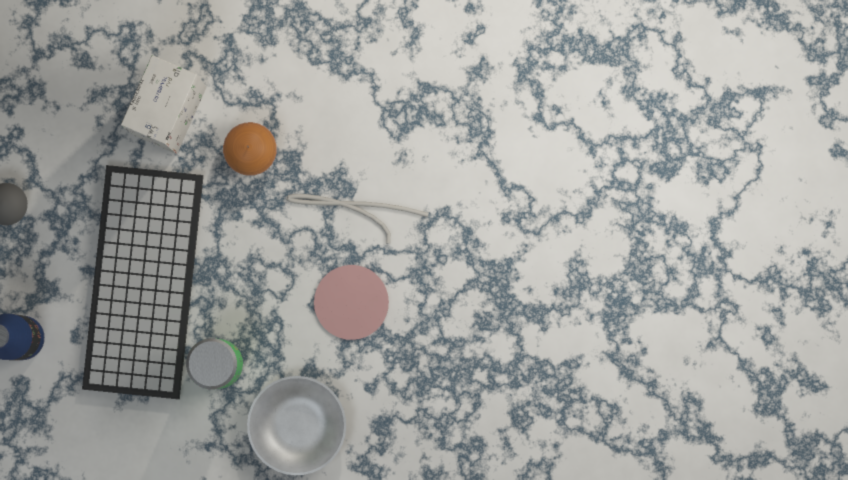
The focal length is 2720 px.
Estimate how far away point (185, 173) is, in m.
3.626
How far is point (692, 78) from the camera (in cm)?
364.4
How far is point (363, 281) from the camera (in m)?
3.627
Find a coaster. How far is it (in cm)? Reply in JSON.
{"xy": [351, 302], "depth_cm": 362.6}
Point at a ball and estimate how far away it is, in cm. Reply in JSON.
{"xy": [12, 204], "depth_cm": 358.2}
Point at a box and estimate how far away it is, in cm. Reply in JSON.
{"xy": [164, 104], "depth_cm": 348.1}
